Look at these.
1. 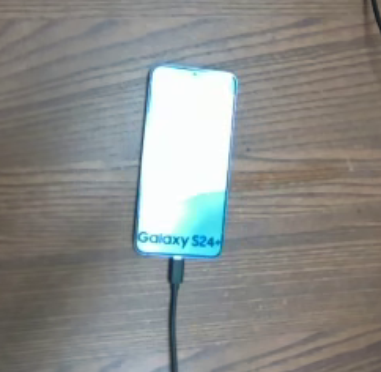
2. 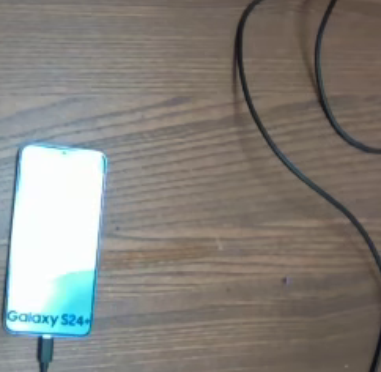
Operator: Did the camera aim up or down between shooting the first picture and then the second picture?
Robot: up
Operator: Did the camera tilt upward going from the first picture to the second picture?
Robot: yes
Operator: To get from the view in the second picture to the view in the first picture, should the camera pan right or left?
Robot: left
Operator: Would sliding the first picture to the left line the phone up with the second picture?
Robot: yes
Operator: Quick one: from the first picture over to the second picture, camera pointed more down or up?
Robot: up
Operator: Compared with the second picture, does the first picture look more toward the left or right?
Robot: left
